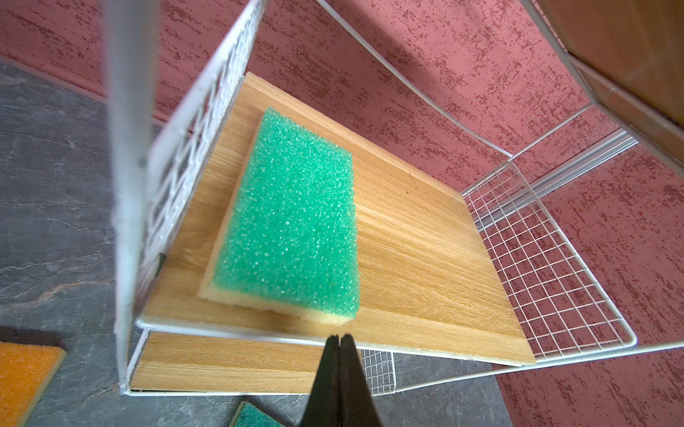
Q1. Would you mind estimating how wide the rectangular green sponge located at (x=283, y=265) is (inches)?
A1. 2.7 in or so.

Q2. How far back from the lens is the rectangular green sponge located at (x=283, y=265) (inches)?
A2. Somewhere near 4.2 in.

